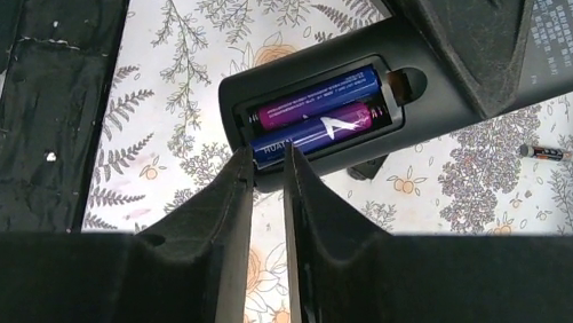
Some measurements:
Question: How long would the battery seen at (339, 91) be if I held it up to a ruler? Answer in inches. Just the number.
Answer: 1.8

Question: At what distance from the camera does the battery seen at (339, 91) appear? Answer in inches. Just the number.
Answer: 6.0

